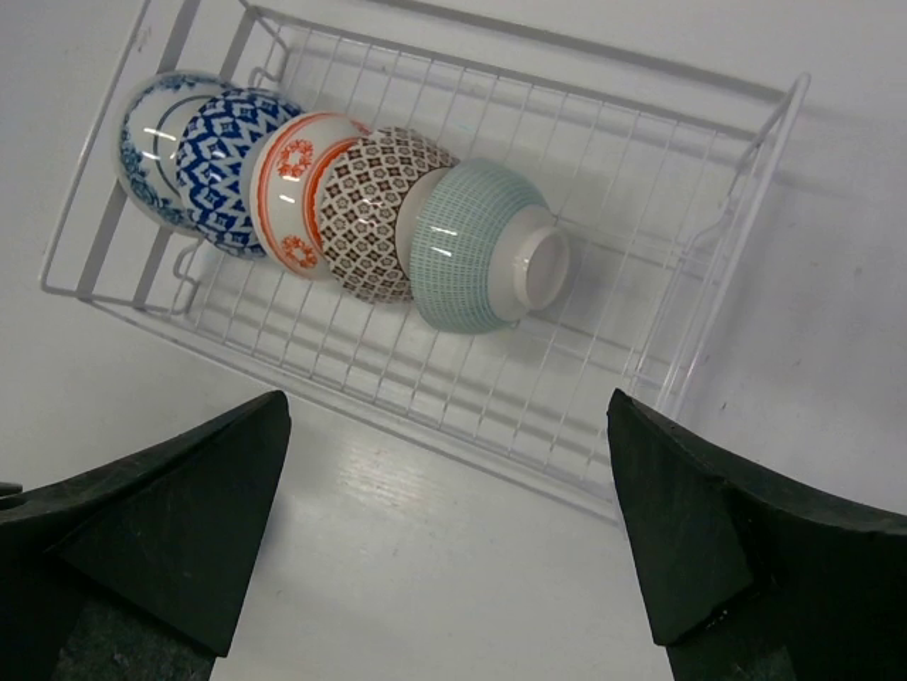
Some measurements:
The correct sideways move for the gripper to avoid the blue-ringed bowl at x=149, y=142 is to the right.
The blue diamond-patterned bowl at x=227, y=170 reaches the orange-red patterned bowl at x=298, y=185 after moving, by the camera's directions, 4.7 cm right, 1.2 cm down and 1.1 cm back.
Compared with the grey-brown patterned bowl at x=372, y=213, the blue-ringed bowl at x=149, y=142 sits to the left in the photo.
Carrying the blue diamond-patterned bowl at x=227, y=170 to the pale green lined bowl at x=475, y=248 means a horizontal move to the right in the frame.
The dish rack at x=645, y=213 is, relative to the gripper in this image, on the right.
